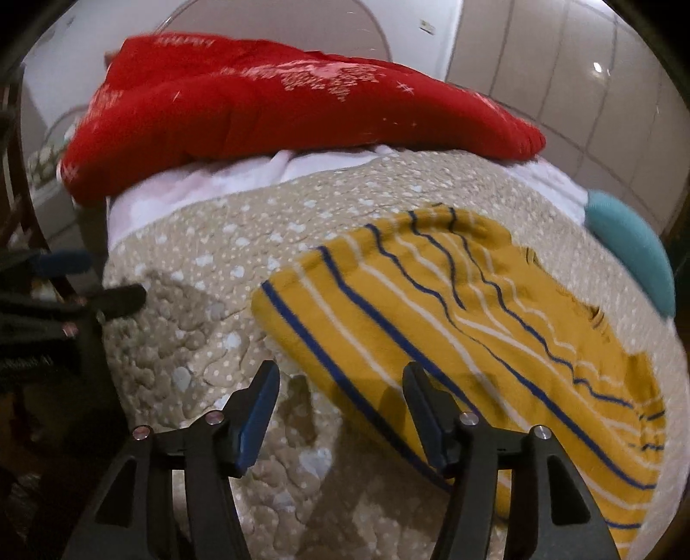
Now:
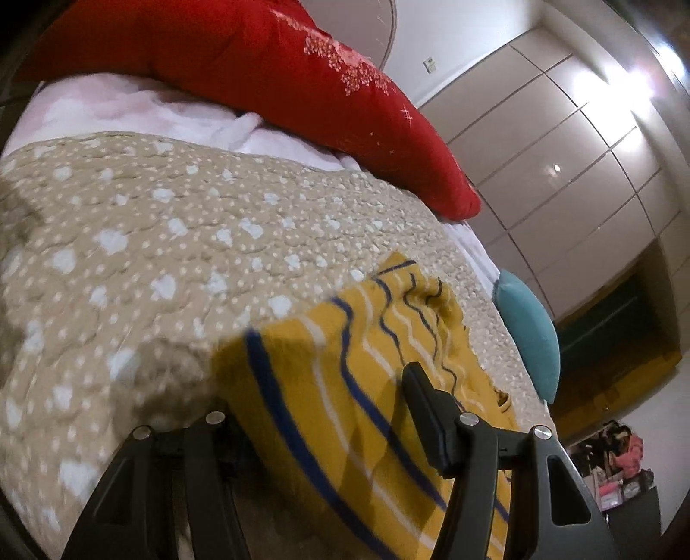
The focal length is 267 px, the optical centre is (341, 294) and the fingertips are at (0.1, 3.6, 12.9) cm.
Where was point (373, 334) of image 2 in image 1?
[372, 259]
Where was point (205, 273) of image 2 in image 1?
[264, 260]
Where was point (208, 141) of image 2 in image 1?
[254, 185]
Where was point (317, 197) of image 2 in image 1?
[350, 188]
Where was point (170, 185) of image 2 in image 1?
[233, 221]
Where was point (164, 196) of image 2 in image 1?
[230, 228]
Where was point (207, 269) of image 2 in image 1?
[265, 258]
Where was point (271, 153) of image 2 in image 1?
[305, 173]
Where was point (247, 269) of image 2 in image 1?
[294, 251]
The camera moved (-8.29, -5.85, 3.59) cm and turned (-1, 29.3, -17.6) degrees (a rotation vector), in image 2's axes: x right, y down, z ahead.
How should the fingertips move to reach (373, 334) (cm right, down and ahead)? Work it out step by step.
In image 1: (372, 259)
Lens distortion: small
Corrected for the turn = (372, 259) rotated by (1, -29.3, 17.6) degrees = (243, 241)
Shift in x = 243 − 373 = -130 px
Pixels from centre = 243 − 341 = -98 px
Depth = (focal length × move right − pixels from centre × move ahead) ÷ shift = (267 × (-8.29) − (-98) × 3.59) ÷ (-130) = (-2213.43 − (-351.82)) ÷ (-130) = -1861.61 ÷ (-130) = 14.3 cm
Right of the camera = (x − centre x) × depth ÷ focal length = (373 − 341) × 14.3 ÷ 267 = 1.7 cm
Down from the camera = (y − centre y) × depth ÷ focal length = (334 − 294) × 14.3 ÷ 267 = 2.1 cm
Offset = (right, down, depth) − fingertips = (1.7, 2.1, 14.3) − (0.1, 3.6, 12.9) = (1.6, -1.5, 1.4) cm
Is that point where the fingertips would close? no
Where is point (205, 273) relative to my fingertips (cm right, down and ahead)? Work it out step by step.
In image 1: (264, 260)
Lens distortion: too large to triangulate
Depth ≈ 13.5 cm
Right of the camera ≈ -7.6 cm
Down from the camera ≈ -1.2 cm
Offset = (right, down, depth) − fingertips = (-7.6, -1.2, 13.5) − (0.1, 3.6, 12.9) = (-7.7, -4.8, 0.6) cm
Is that point where the fingertips would close? no
